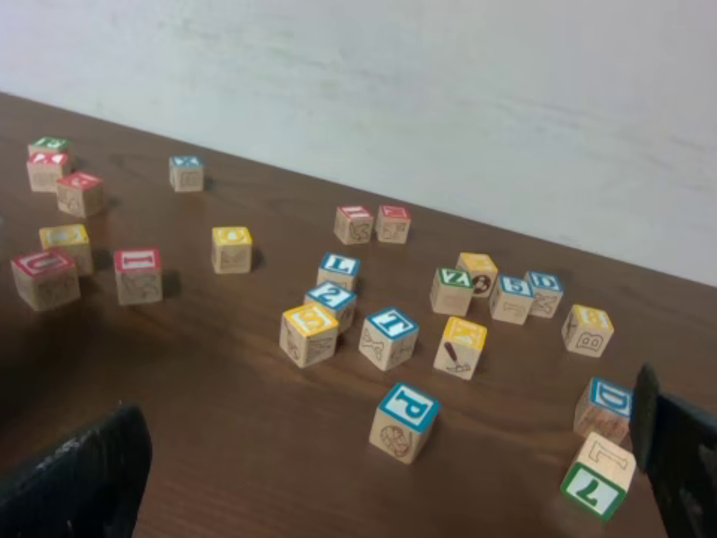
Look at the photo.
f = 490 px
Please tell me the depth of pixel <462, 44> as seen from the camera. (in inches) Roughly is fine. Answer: 21 in
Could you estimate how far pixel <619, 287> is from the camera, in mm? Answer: 532 mm
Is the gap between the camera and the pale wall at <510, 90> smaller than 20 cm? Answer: no
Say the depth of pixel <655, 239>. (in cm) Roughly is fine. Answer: 57 cm
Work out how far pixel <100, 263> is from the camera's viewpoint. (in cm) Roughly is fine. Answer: 41 cm
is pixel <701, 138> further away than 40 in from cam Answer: no
